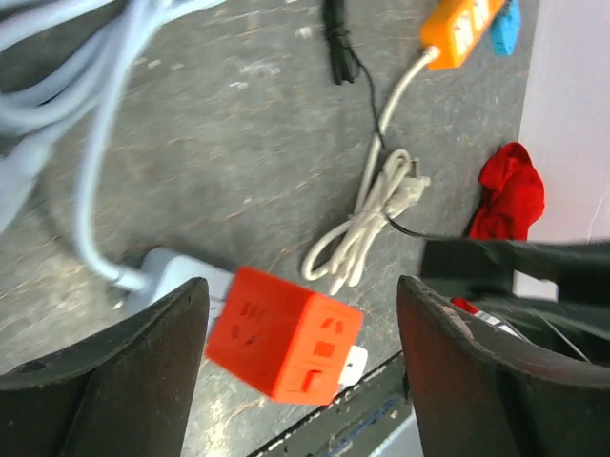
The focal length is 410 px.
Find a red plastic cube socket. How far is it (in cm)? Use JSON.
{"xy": [286, 330], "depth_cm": 21.4}
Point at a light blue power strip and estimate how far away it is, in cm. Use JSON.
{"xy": [505, 28], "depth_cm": 55.1}
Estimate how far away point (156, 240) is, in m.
0.238
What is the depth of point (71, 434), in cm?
6.2
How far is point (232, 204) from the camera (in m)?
0.275
